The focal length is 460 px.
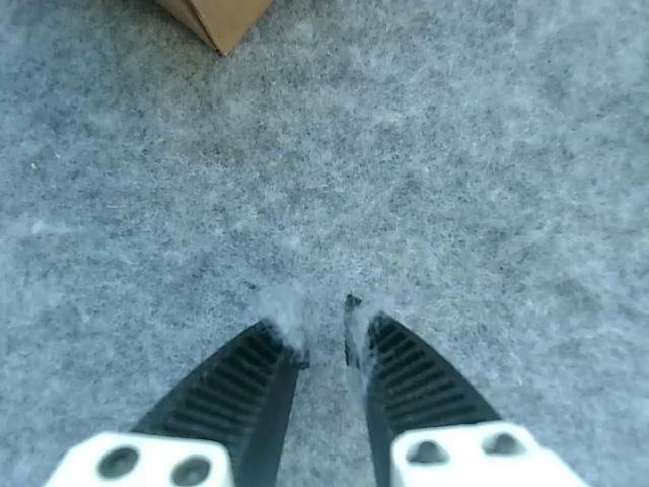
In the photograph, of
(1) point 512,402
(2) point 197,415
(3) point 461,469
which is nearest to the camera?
(3) point 461,469

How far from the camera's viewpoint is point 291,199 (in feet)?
0.447

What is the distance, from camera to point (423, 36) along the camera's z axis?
0.132 meters

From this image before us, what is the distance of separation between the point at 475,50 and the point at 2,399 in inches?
6.98

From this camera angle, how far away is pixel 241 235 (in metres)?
0.137

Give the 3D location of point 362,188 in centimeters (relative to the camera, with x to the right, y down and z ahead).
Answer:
(1.1, -1.6, 13.4)

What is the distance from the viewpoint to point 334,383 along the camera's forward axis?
0.134 meters

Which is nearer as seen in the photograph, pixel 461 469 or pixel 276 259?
pixel 461 469

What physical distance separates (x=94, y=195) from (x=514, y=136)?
0.126m

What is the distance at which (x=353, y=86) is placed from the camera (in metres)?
0.134

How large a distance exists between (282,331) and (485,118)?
0.082 meters

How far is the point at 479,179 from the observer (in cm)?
13.1

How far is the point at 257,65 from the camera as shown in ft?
0.448

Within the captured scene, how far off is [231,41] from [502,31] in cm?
7.8

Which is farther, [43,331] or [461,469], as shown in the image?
[43,331]

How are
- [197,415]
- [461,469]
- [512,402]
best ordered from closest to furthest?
[461,469] < [197,415] < [512,402]

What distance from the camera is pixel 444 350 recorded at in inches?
5.17

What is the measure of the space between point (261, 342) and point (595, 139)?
10.7 centimetres

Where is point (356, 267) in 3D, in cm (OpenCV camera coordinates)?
(0.9, 0.7, 13.4)

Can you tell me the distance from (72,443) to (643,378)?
0.167 metres

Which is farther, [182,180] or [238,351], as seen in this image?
[182,180]

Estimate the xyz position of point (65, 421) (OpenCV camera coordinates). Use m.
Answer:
(-0.079, 0.055, 0.141)

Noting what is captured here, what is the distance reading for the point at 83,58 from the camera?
0.144 m
